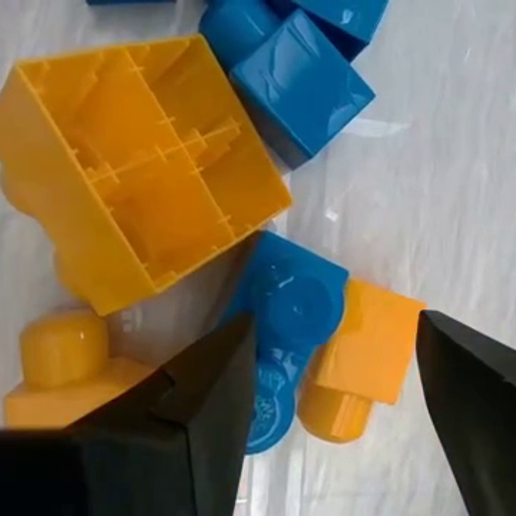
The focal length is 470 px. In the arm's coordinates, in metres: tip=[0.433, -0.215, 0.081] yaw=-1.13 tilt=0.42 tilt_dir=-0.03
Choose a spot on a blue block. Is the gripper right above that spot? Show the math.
Blue block: pixel (290, 323)
Going straight down, the gripper lands at: (307, 324)
Offset right in the picture: about -0.004 m
Offset up in the picture: about 0.000 m
Picture right, in the arm's axes = (cos(yaw), sin(yaw)) = (cos(-1.13), sin(-1.13)) = (0.427, -0.904)
Picture up, in the arm's axes = (-sin(yaw), cos(yaw)) = (0.904, 0.427)
Move = offset right * picture right + offset up * picture up = -0.004 * (0.427, -0.904) + 0.000 * (0.904, 0.427) = (-0.002, 0.004) m
New position = tip + move = (0.433, -0.215) + (-0.002, 0.004) = (0.431, -0.211) m
Length of the move = sqrt((-0.002)^2 + 0.004^2) = 0.004 m
Lined up (within 0.02 m)? 0.004 < 0.02, so yes
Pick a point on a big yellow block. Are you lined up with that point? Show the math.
Big yellow block: pixel (132, 158)
Going straight down, the gripper lands at: (307, 324)
Offset right in the picture: about -0.049 m
Offset up in the picture: about 0.046 m
Picture right, in the arm's axes = (cos(yaw), sin(yaw)) = (cos(-1.13), sin(-1.13)) = (0.427, -0.904)
Picture up, in the arm's axes = (-sin(yaw), cos(yaw)) = (0.904, 0.427)
Move = offset right * picture right + offset up * picture up = -0.049 * (0.427, -0.904) + 0.046 * (0.904, 0.427) = (0.021, 0.064) m
New position = tip + move = (0.433, -0.215) + (0.021, 0.064) = (0.454, -0.151) m
Length of the move = sqrt(0.021^2 + 0.064^2) = 0.067 m
Lined up (within 0.02 m)? 0.067 >= 0.02, so no
